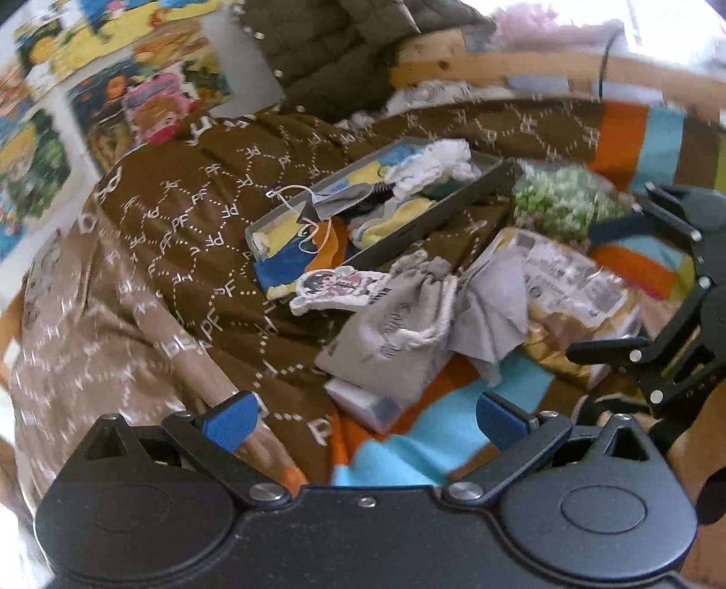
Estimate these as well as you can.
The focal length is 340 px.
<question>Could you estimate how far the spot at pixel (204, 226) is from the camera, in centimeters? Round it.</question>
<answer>Approximately 52 centimeters.</answer>
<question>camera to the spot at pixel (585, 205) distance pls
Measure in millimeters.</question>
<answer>I'd say 309 millimeters.</answer>
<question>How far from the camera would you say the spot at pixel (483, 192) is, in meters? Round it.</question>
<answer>The spot at pixel (483, 192) sits about 0.42 meters away.</answer>
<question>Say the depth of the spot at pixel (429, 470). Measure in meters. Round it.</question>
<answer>I'd estimate 0.21 meters.</answer>
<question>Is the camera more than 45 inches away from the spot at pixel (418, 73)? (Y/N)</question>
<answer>N</answer>
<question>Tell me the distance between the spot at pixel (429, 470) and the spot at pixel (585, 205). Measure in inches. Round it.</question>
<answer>Roughly 13 inches in a straight line.</answer>
